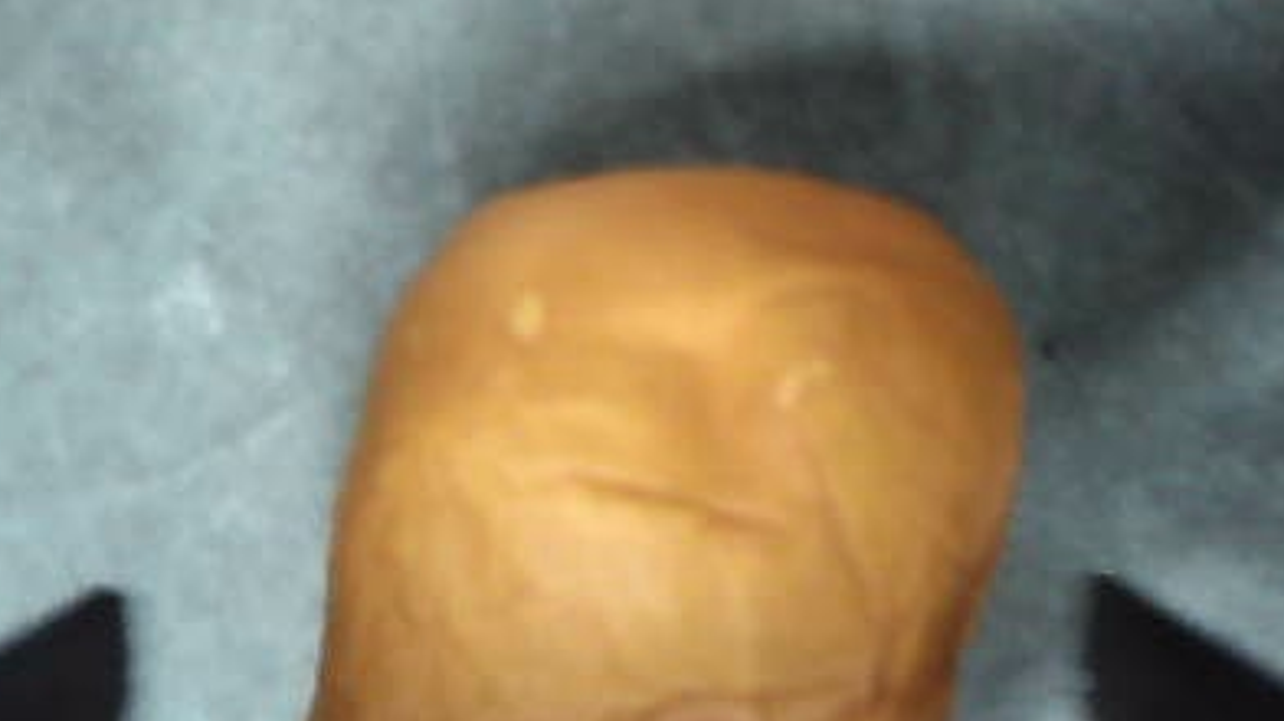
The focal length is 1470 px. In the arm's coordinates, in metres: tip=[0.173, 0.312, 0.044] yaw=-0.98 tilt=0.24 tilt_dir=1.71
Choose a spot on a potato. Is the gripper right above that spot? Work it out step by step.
Potato: pixel (676, 509)
Where the gripper would land: (614, 631)
Offset right in the picture ≈ 0.008 m
Offset up in the picture ≈ 0.023 m
Picture right, in the arm's axes = (cos(yaw), sin(yaw)) = (cos(-0.98), sin(-0.98)) = (0.557, -0.830)
Picture up, in the arm's axes = (-sin(yaw), cos(yaw)) = (0.830, 0.557)
Move = offset right * picture right + offset up * picture up = 0.008 * (0.557, -0.830) + 0.023 * (0.830, 0.557) = (0.024, 0.006) m
Target = tip + move = (0.173, 0.312) + (0.024, 0.006) = (0.197, 0.318) m
Length of the move = sqrt(0.024^2 + 0.006^2) = 0.025 m
Lined up (within 0.02 m)? 0.025 >= 0.02, so no
